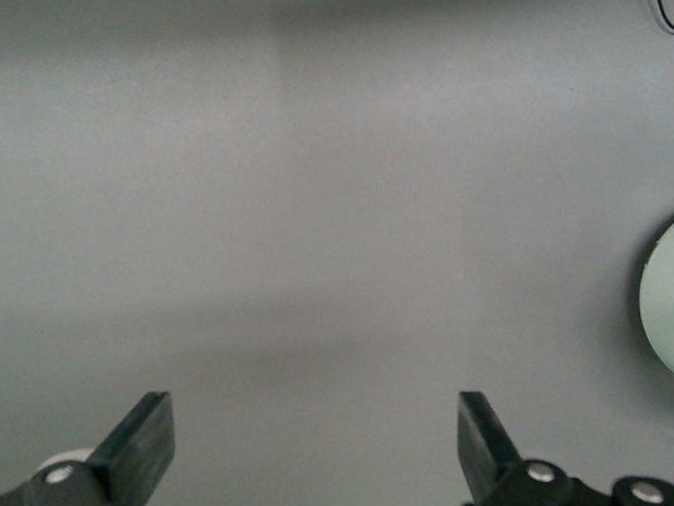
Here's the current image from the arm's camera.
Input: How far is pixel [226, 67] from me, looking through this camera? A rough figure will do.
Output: roughly 0.58 m
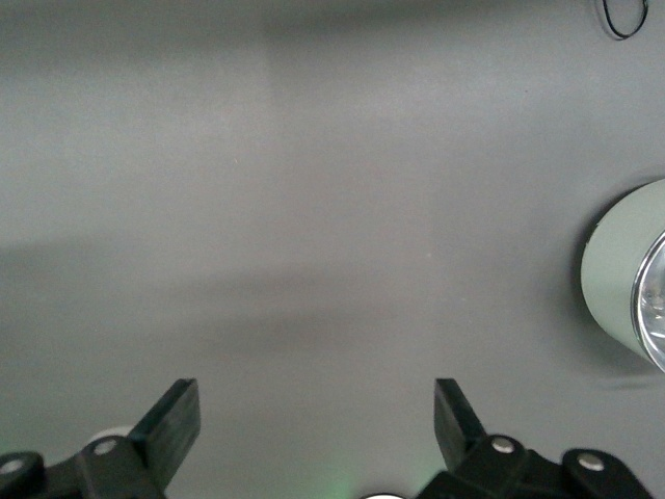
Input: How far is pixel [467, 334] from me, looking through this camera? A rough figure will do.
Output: roughly 0.61 m
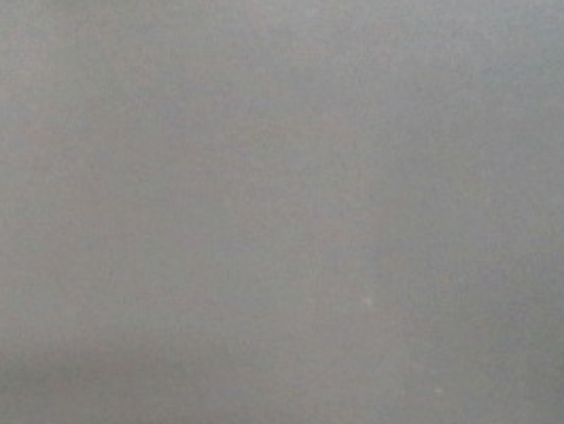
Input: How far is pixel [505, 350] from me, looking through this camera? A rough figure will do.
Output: roughly 0.61 m
